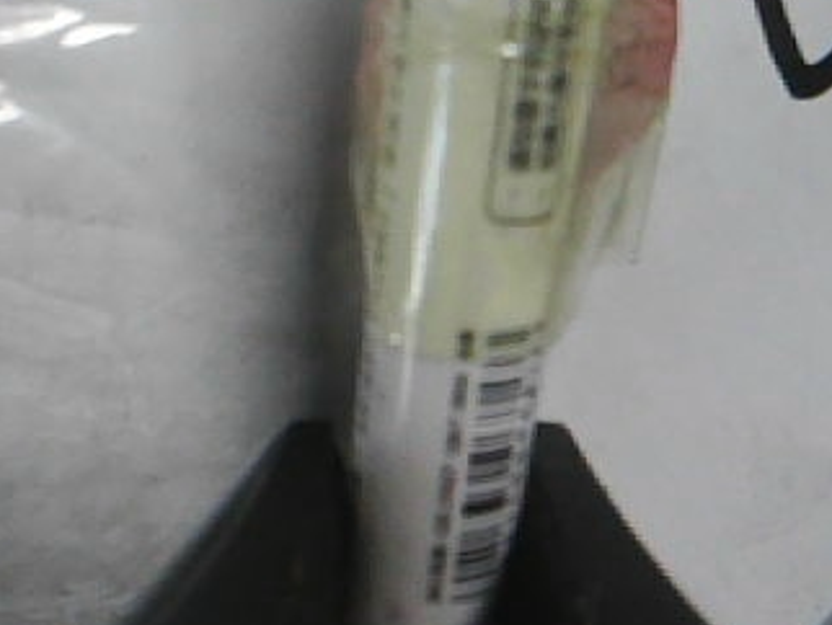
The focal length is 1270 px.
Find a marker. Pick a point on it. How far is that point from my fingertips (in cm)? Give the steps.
Where the fingertips would meet: at (423, 519), depth: about 11.6 cm
Marker: at (487, 42), depth: about 8.7 cm
Forward = object depth - fingertip depth = 8.7 - 11.6 = -2.9 cm
Right of the fingertips: about 0.4 cm
Down from the fingertips: about -4.1 cm
Distance = sqrt(forward^2 + right^2 + down^2) = sqrt((-2.9)^2 + 0.4^2 + (-4.1)^2) = 5.0 cm
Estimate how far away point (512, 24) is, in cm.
8.7
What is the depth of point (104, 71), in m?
0.109
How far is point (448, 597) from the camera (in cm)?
10.1
